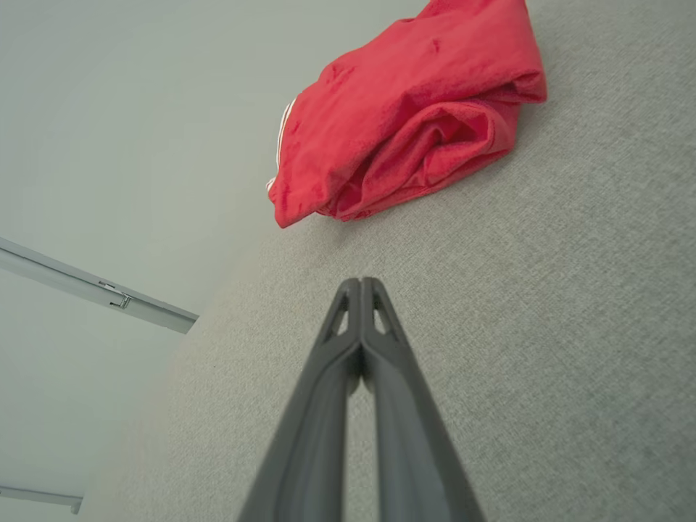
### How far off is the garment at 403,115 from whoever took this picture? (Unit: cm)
20.3

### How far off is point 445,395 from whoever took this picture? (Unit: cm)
17.1

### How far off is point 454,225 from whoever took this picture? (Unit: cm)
20.6

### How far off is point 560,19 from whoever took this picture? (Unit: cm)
22.8

